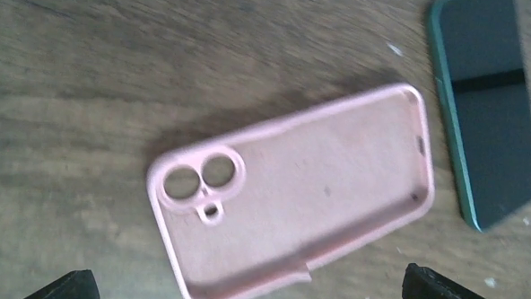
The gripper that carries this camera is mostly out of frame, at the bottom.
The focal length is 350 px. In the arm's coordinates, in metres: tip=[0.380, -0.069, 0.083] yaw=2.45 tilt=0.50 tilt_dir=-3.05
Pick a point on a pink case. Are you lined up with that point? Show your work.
Pink case: at (335, 174)
Spot straight below the gripper: (192, 225)
Error right in the image ≈ 0.077 m
Error up in the image ≈ 0.020 m
Image right, in the arm's axes = (cos(yaw), sin(yaw)) = (cos(2.45), sin(2.45)) = (-0.770, 0.638)
Image up, in the arm's axes = (-sin(yaw), cos(yaw)) = (-0.638, -0.770)
Move = error right * image right + error up * image up = 0.077 * (-0.770, 0.638) + 0.020 * (-0.638, -0.770) = (-0.072, 0.034) m
New position = tip + move = (0.380, -0.069) + (-0.072, 0.034) = (0.308, -0.035) m
Length of the move = sqrt((-0.072)^2 + 0.034^2) = 0.080 m
Lined up (within 0.02 m)? 0.080 >= 0.02, so no
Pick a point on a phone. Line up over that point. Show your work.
Phone: at (472, 23)
Spot straight below the gripper: (192, 225)
Error right in the image ≈ 0.168 m
Error up in the image ≈ 0.105 m
Image right, in the arm's axes = (cos(yaw), sin(yaw)) = (cos(2.45), sin(2.45)) = (-0.770, 0.638)
Image up, in the arm's axes = (-sin(yaw), cos(yaw)) = (-0.638, -0.770)
Move = error right * image right + error up * image up = 0.168 * (-0.770, 0.638) + 0.105 * (-0.638, -0.770) = (-0.196, 0.026) m
New position = tip + move = (0.380, -0.069) + (-0.196, 0.026) = (0.184, -0.043) m
Length of the move = sqrt((-0.196)^2 + 0.026^2) = 0.198 m
Lined up before moving (within 0.02 m)? 0.198 >= 0.02, so no
